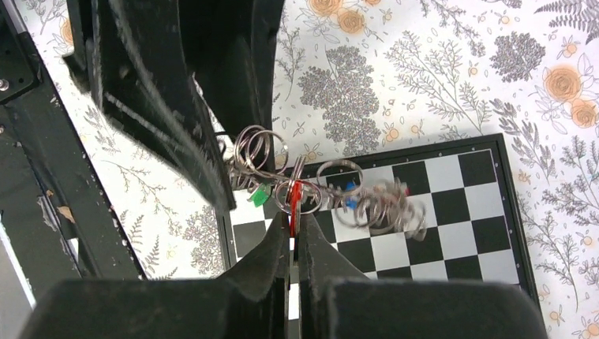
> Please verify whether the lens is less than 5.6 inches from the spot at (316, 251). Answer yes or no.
yes
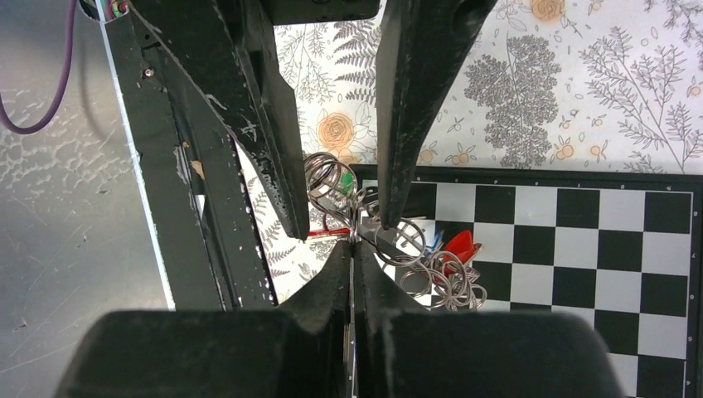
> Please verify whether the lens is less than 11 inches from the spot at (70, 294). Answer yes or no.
no
